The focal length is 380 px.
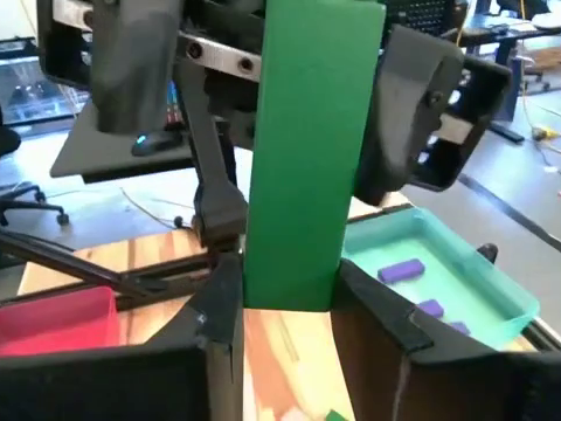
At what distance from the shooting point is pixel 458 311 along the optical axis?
571 mm

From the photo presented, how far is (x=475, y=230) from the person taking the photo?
2172 mm

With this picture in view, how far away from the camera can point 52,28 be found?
5.76 inches

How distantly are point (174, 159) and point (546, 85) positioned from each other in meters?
4.14

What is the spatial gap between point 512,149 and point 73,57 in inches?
132.63

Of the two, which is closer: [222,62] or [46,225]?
[222,62]

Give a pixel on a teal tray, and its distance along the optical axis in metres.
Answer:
(494, 305), 0.561 metres

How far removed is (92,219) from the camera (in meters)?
2.27

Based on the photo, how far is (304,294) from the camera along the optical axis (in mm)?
95

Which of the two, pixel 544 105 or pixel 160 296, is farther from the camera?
pixel 544 105

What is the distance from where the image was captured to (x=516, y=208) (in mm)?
2322

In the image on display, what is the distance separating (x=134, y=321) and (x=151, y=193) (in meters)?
2.03

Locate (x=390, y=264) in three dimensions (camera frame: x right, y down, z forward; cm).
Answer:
(18.9, 9.3, 65.7)

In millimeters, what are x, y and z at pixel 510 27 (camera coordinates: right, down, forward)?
(1538, -1228, 2575)

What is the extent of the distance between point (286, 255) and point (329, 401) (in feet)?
1.45

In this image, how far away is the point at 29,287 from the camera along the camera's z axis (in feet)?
2.08

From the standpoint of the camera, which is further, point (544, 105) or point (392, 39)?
point (544, 105)

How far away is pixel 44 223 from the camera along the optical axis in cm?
223.7
